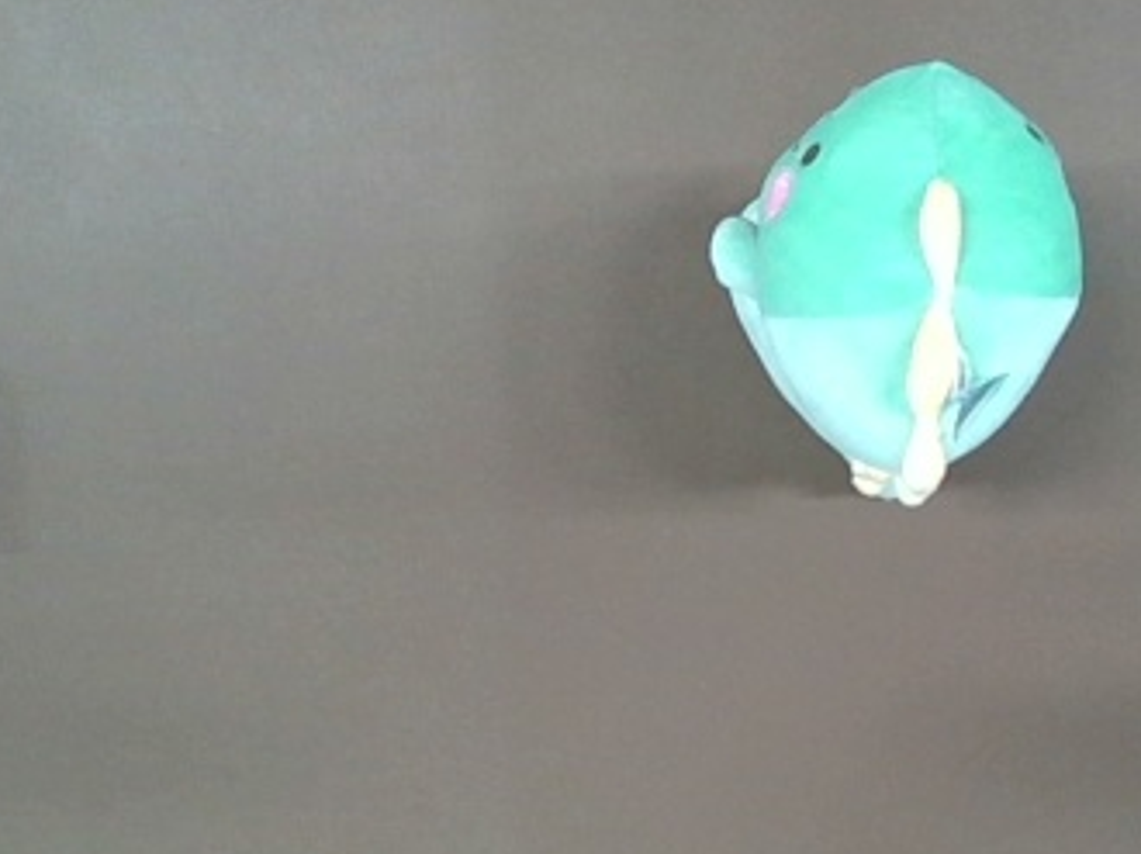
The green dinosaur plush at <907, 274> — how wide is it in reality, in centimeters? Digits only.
11.7

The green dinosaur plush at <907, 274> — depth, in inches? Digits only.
15.7

